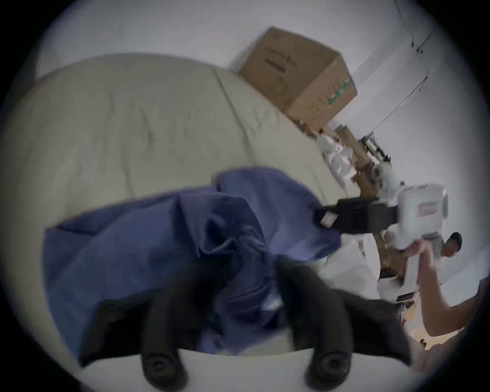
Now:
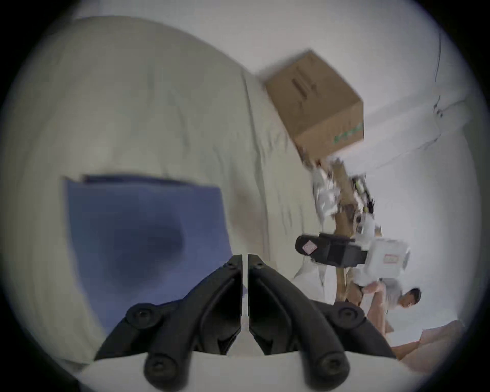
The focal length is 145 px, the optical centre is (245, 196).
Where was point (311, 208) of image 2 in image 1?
[328, 177]
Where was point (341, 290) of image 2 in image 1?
[384, 256]
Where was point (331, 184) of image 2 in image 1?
[340, 147]
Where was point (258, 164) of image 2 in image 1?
[248, 141]
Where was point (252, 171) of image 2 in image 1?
[242, 149]
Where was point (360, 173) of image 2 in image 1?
[367, 133]
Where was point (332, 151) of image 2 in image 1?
[331, 117]
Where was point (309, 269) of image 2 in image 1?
[346, 242]
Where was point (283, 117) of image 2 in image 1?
[268, 97]
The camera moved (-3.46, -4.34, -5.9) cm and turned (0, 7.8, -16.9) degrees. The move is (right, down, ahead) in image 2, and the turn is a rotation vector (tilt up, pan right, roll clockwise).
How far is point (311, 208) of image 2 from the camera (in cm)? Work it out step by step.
In image 1: (328, 177)
Lens distortion: too large to triangulate
Depth ~ 63.3 cm
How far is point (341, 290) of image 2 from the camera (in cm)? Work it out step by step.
In image 1: (384, 256)
Lens distortion: too large to triangulate
Depth ~ 86.8 cm
